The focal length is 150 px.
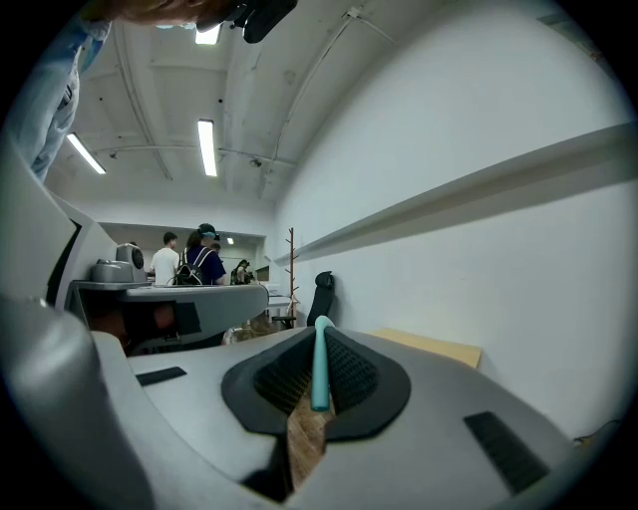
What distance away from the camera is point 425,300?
72.6cm

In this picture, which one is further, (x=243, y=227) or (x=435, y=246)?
(x=243, y=227)

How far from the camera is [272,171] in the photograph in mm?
2628

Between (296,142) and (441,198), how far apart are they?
2212 millimetres

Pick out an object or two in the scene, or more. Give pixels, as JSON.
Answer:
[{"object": "straw", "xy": [320, 364]}]

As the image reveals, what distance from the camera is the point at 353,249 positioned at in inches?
51.50

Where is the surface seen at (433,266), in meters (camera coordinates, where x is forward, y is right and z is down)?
(0.708, 0.617, 0.073)

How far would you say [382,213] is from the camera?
2.962ft

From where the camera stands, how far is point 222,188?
323.2 centimetres

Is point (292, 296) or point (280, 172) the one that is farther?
point (280, 172)

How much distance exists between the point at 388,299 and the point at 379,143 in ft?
3.53

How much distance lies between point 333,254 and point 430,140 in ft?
4.12

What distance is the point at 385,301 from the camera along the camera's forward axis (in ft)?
3.19

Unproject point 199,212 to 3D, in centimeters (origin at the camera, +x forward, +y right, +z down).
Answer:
(300.9, -291.3, -98.0)

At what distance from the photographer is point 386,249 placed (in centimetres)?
100.0

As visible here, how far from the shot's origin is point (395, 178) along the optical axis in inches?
30.12

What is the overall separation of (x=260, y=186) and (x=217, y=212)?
123.9 centimetres

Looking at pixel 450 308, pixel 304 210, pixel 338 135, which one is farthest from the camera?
pixel 304 210
